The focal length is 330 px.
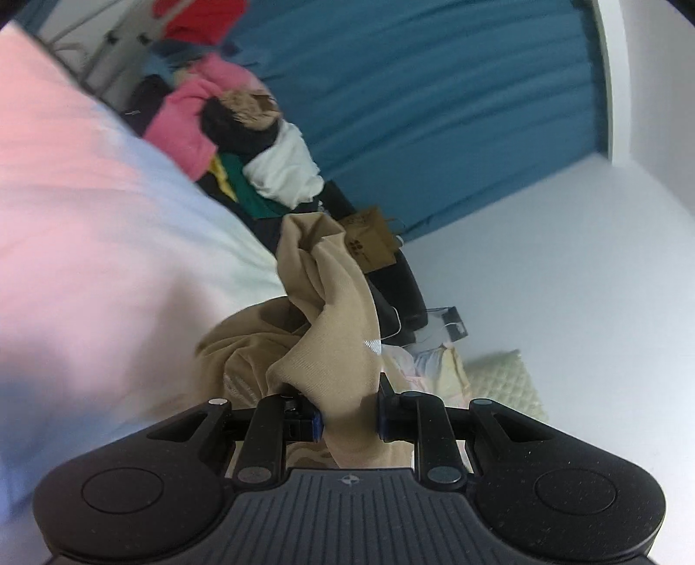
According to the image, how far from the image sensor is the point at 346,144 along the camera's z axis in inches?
56.59

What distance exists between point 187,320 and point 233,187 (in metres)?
0.687

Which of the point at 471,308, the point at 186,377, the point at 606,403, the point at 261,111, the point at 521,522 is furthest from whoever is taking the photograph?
the point at 471,308

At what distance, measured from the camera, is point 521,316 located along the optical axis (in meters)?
1.431

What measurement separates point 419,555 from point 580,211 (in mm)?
2038

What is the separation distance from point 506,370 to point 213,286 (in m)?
1.284

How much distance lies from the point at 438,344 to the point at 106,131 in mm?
1296

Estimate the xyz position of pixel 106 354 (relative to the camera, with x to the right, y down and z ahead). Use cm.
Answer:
(-22.7, 4.5, 23.4)

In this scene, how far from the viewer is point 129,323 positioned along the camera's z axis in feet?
0.892

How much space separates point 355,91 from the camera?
1.217 m

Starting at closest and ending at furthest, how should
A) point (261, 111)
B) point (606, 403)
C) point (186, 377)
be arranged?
point (186, 377) → point (261, 111) → point (606, 403)

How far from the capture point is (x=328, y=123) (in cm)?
132.3

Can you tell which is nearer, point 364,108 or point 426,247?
point 364,108

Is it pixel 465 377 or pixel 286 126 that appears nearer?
pixel 286 126

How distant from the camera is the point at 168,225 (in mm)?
362

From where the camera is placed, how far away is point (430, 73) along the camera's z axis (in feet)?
3.883

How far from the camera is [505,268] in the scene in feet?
5.157

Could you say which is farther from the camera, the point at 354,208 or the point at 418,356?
the point at 354,208

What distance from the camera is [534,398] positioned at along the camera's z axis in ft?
3.962

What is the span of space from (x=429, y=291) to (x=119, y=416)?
1629 millimetres

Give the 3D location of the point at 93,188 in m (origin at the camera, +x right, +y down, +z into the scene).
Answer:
(-0.282, -0.127, 0.252)

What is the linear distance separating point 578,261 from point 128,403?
1.827m

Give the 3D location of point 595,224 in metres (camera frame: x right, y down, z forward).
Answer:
(1.356, -0.456, 1.416)
